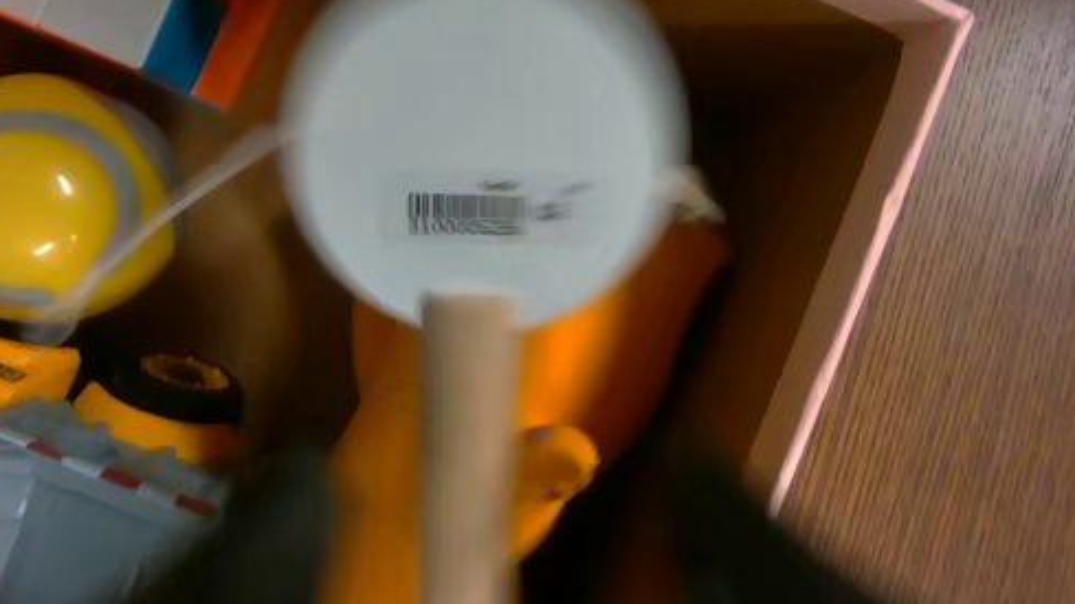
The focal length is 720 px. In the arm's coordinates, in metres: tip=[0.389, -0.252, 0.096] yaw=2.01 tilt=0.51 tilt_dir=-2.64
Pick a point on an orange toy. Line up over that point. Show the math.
Orange toy: pixel (601, 354)
Spot straight below the gripper: (505, 409)
Error right in the image ~ 0.018 m
Error up in the image ~ 0.008 m
Image right, in the arm's axes = (cos(yaw), sin(yaw)) = (cos(2.01), sin(2.01)) = (-0.425, 0.905)
Image up, in the arm's axes = (-sin(yaw), cos(yaw)) = (-0.905, -0.425)
Move = error right * image right + error up * image up = 0.018 * (-0.425, 0.905) + 0.008 * (-0.905, -0.425) = (-0.015, 0.013) m
Target = tip + move = (0.389, -0.252) + (-0.015, 0.013) = (0.374, -0.239) m
Length of the move = sqrt((-0.015)**2 + 0.013**2) = 0.01985 m
Already lined up (within 0.02 m)? 0.01985 < 0.02, so yes
